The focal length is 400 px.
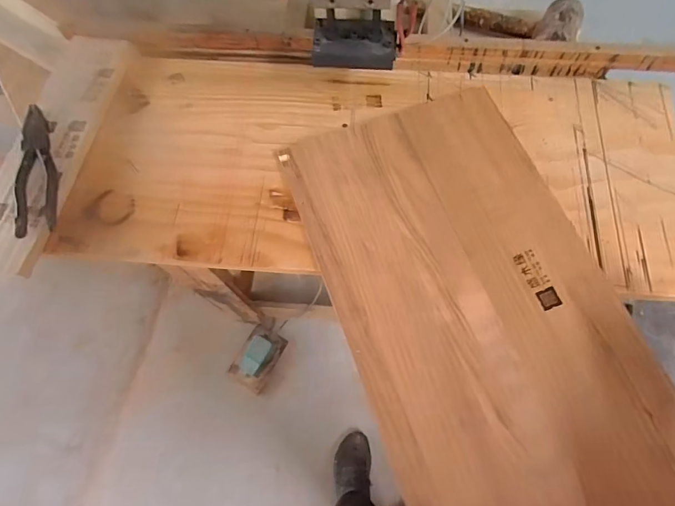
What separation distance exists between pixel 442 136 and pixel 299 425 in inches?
37.47

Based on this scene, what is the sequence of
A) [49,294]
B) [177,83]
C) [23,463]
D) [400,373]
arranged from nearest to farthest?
[400,373] < [177,83] < [23,463] < [49,294]

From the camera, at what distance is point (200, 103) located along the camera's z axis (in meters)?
0.58

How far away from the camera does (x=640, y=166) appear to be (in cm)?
50.0

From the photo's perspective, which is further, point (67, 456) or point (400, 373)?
point (67, 456)

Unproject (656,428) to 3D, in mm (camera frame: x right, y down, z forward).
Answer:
(317, 174, 384)

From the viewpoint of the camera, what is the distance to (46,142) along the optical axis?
525mm

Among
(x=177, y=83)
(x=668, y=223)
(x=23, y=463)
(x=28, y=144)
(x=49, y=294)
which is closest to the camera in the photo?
(x=668, y=223)

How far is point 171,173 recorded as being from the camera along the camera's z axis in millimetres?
531

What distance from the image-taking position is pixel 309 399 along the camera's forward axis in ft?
3.87

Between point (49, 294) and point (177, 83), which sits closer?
point (177, 83)

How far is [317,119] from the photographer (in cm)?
55.1

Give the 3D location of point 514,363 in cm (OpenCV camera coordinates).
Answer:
(18.6, 11.6, 41.3)

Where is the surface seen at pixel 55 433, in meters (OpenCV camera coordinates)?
(-0.774, 0.495, 1.129)

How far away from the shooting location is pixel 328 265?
0.46 meters

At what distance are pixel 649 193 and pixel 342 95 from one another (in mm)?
419

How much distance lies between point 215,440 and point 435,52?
3.752 ft

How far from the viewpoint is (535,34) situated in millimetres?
666

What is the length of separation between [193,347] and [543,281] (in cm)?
109.8

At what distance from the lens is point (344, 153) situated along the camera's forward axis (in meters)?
0.52

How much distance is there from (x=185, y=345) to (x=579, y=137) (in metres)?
1.18

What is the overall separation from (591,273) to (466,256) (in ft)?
0.47

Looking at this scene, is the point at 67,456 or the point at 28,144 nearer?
the point at 28,144
